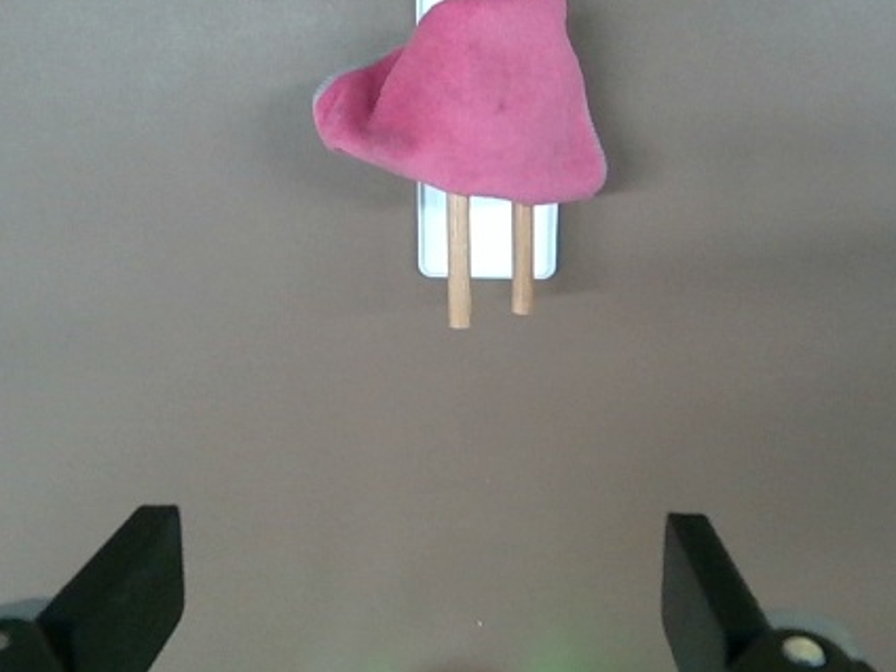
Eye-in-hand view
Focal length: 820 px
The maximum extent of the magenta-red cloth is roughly 15.9 cm.
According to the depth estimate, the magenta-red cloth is 47.8 cm from the camera.
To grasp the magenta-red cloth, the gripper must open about 10.8 cm.
